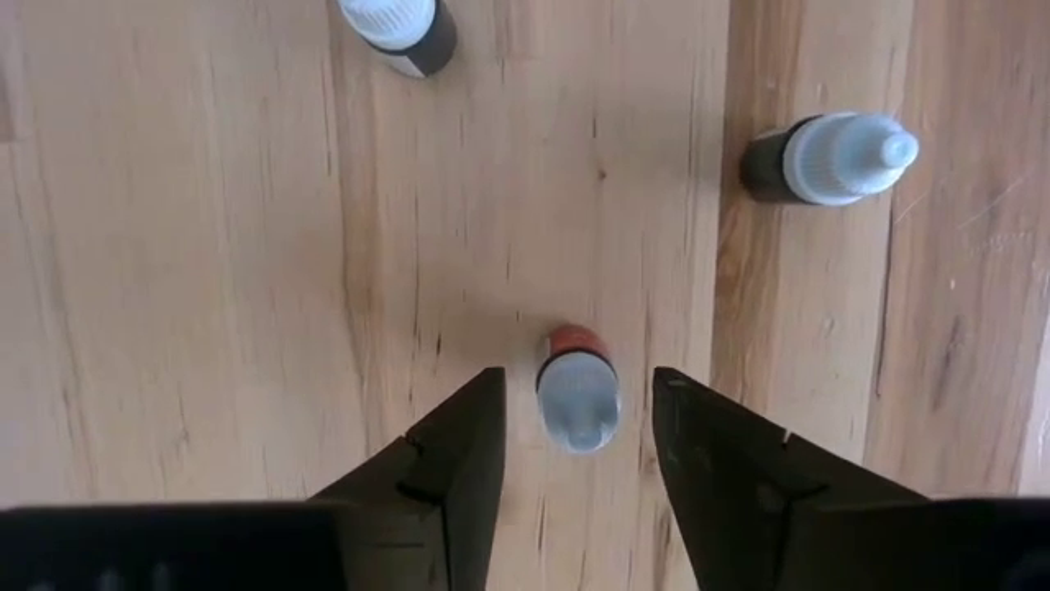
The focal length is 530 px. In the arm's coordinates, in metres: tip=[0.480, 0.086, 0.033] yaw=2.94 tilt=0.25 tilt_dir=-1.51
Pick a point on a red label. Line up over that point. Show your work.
Red label: at (575, 340)
Going straight down, the gripper lands at: (586, 387)
Error right in the image ≈ -0.002 m
Error up in the image ≈ 0.006 m
Image right, in the arm's axes = (cos(yaw), sin(yaw)) = (cos(2.94), sin(2.94)) = (-0.980, 0.200)
Image up, in the arm's axes = (-sin(yaw), cos(yaw)) = (-0.200, -0.980)
Move = error right · image right + error up · image up = -0.002 · (-0.980, 0.200) + 0.006 · (-0.200, -0.980) = (0.001, -0.006) m
Goal = tip + move = (0.480, 0.086) + (0.001, -0.006) = (0.481, 0.080) m
Distance to move = √(0.001² + (-0.006)²) = 0.006 m
Lined up already (within 0.02 m)? 0.006 < 0.02, so yes
